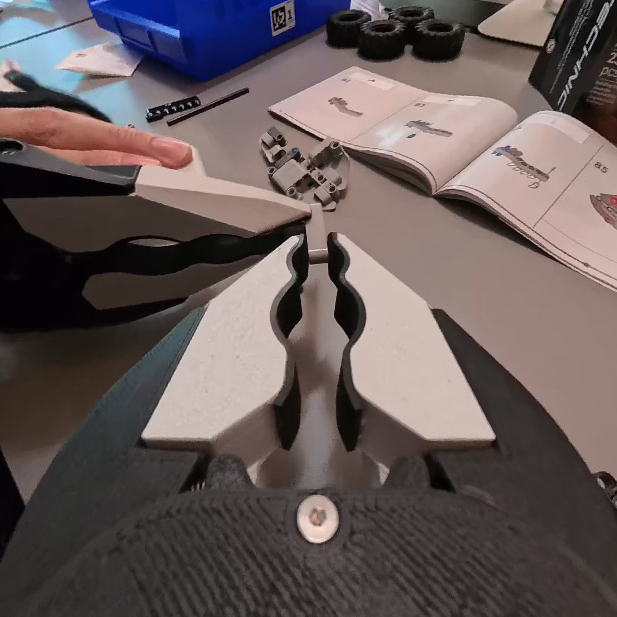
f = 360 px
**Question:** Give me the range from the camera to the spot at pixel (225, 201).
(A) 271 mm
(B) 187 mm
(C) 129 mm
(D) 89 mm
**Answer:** C

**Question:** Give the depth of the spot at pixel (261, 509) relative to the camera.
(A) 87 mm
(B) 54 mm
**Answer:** B

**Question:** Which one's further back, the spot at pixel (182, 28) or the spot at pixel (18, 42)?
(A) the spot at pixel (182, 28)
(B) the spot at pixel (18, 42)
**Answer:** B

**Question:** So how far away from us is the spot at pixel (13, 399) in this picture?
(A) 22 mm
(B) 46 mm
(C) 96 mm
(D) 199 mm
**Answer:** D

